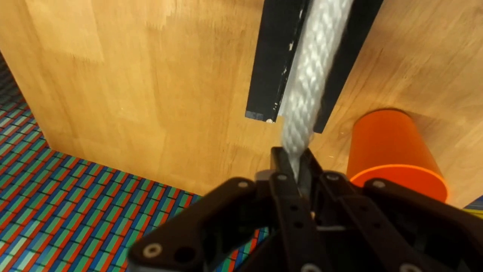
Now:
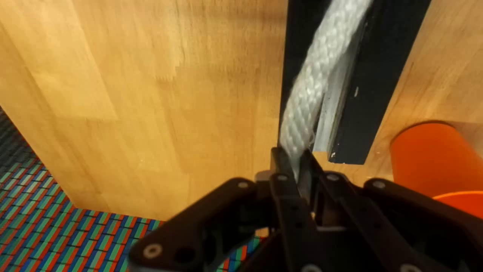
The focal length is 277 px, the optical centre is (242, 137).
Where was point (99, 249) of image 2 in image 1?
[69, 200]
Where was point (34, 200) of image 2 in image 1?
[10, 143]
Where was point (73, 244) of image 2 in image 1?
[44, 191]
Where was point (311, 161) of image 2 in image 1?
on the gripper
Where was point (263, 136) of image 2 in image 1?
[240, 101]
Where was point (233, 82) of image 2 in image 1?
[218, 41]
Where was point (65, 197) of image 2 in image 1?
[42, 143]
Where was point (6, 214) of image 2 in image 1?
out of view
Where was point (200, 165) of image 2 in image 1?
[177, 121]
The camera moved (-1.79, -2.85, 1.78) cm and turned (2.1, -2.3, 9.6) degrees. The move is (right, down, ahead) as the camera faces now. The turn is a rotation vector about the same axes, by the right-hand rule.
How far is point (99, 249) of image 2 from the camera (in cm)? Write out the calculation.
Match in image 1: (69, 200)
Lens distortion: small
Without the rotation = (69, 200) rotated by (-2.1, 2.3, -9.6) degrees = (96, 236)
Parallax in y = 236 - 249 = -13 px
Pixels from centre = 236 - 137 = 99 px
Depth = (focal length × move down - pixels from centre × move ahead) / parallax = (277 × (-2.85) - 99 × 1.78) / (-13) = (-789.45 - 176.22) / (-13) = -965.67 / (-13) = 74.3 cm
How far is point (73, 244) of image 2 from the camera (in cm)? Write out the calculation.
Match in image 1: (44, 191)
Lens distortion: small
Without the rotation = (44, 191) rotated by (-2.1, 2.3, -9.6) degrees = (71, 231)
Parallax in y = 231 - 244 = -13 px
Pixels from centre = 231 - 137 = 94 px
Depth = (focal length × move down - pixels from centre × move ahead) / parallax = (277 × (-2.85) - 94 × 1.78) / (-13) = (-789.45 - 167.32) / (-13) = -956.77 / (-13) = 73.6 cm
